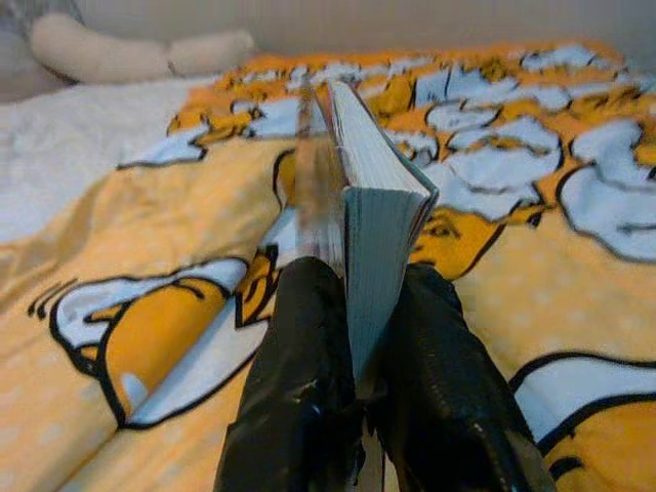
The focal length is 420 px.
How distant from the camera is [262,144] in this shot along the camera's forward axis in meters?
0.451

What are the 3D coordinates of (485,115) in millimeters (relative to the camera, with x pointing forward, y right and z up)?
(620, 242, 190)

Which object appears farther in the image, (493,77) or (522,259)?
(493,77)

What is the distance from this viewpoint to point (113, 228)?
390mm

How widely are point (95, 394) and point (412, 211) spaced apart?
0.256m

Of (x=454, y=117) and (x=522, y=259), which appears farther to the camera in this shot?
(x=454, y=117)

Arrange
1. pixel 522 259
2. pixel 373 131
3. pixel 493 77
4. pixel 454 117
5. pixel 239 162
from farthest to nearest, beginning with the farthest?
pixel 493 77, pixel 454 117, pixel 239 162, pixel 522 259, pixel 373 131

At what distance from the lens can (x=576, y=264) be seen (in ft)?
0.991

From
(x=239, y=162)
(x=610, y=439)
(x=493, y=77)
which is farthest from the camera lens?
(x=493, y=77)

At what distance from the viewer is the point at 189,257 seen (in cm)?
33.5

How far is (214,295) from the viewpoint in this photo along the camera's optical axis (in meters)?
0.312

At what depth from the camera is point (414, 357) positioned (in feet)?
0.203

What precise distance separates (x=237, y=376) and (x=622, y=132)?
495mm

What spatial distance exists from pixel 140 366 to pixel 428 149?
1.398 feet

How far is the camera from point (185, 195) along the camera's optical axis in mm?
403

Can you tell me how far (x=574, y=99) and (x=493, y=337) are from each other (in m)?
0.525

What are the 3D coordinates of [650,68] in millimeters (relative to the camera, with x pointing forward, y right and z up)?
(1009, 796, 424)

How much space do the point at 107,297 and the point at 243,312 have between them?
0.102 meters

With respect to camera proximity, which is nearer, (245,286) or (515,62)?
(245,286)

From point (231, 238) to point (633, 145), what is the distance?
449 millimetres

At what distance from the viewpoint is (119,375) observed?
25.7 centimetres

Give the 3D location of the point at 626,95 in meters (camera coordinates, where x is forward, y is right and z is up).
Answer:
(0.605, 0.444, 0.214)

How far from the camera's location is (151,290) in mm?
310
